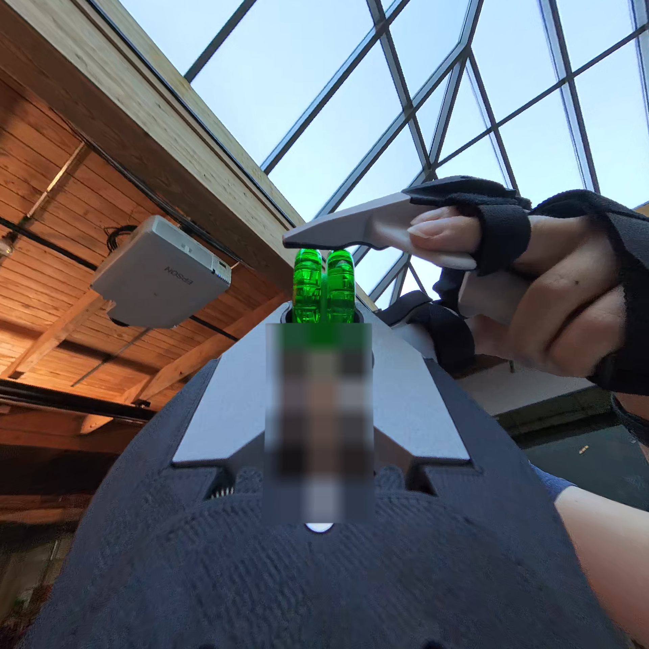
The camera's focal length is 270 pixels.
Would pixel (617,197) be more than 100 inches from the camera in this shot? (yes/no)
yes

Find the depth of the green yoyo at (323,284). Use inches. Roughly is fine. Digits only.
5

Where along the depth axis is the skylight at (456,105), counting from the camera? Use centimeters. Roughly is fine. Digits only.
351

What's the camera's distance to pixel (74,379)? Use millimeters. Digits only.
3641

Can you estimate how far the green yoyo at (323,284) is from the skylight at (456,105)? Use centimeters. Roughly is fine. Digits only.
471

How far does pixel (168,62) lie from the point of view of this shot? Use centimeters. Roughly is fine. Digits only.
187

